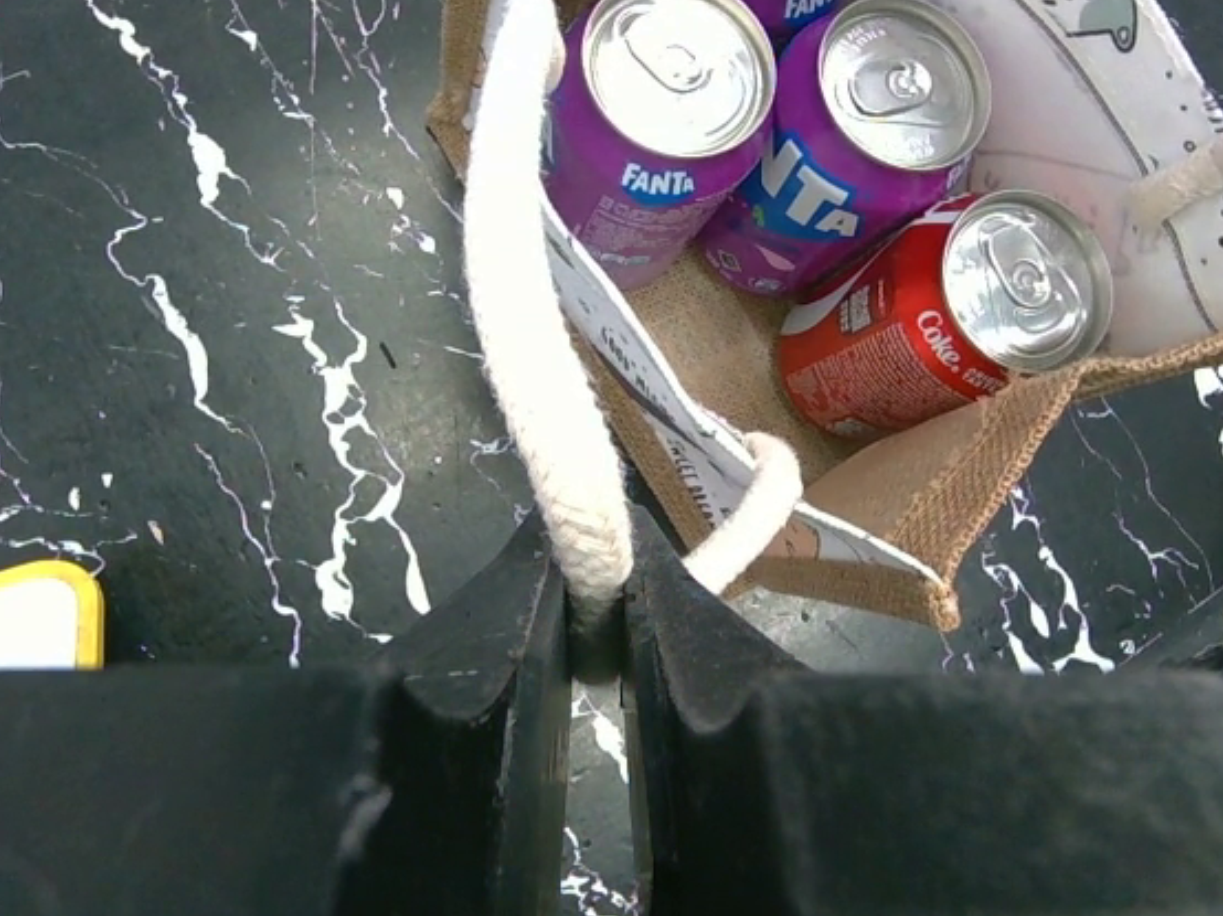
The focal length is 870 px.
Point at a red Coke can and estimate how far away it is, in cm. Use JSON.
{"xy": [992, 290], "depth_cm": 23.6}
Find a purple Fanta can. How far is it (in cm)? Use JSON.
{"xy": [884, 84], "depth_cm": 24.0}
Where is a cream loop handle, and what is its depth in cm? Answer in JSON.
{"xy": [537, 374], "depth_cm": 10.1}
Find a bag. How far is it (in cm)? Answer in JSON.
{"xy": [1104, 124], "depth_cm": 23.5}
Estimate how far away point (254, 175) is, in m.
0.319
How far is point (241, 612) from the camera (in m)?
0.295
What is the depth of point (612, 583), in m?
0.110
